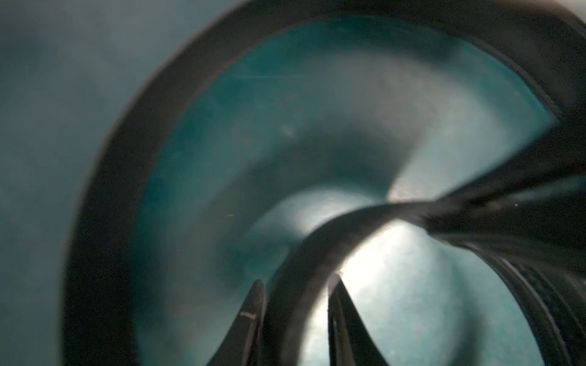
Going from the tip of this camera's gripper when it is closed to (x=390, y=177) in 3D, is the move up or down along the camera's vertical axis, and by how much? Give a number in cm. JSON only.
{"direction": "up", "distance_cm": 5.1}

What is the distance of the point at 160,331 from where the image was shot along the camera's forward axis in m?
0.105

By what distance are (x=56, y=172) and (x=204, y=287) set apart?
0.286ft

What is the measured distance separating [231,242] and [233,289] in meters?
0.024

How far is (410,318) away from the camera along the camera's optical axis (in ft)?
0.400

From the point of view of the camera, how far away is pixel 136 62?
0.100m

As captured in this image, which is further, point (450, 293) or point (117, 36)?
point (450, 293)

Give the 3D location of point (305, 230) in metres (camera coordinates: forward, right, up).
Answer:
(0.114, 0.008, -0.027)

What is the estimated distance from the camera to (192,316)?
0.107 meters

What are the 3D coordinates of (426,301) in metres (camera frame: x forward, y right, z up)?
(0.123, 0.082, -0.069)

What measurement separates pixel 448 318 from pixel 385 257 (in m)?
0.057

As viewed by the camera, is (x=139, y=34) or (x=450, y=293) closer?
(x=139, y=34)

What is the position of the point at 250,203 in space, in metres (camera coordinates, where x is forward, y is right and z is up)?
(0.110, -0.022, -0.012)

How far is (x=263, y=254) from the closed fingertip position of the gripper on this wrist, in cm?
2.5

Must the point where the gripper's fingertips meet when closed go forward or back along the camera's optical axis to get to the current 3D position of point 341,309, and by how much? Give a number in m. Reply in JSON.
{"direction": "back", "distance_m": 0.017}

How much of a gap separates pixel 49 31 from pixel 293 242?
15.0 cm

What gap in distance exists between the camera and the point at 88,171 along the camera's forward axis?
9.9 cm

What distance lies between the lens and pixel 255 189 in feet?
0.362

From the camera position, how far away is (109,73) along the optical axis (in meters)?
0.099

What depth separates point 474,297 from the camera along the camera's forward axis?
12.8 centimetres

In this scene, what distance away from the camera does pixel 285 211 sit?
11.2cm

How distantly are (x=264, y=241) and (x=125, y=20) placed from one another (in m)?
0.123

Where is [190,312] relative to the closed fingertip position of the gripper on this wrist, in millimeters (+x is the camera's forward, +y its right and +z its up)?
(11, -52, -15)

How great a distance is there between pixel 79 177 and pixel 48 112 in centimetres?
3.1
